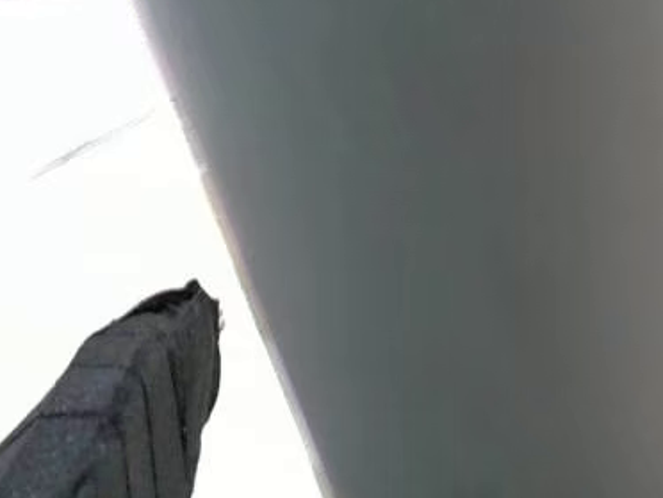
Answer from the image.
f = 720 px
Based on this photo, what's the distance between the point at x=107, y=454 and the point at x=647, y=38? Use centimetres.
5.5
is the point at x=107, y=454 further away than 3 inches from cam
no
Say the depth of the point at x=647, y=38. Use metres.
0.033
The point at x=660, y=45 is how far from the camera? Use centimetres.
3.3
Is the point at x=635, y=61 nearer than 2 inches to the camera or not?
yes
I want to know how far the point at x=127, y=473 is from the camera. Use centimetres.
6.9
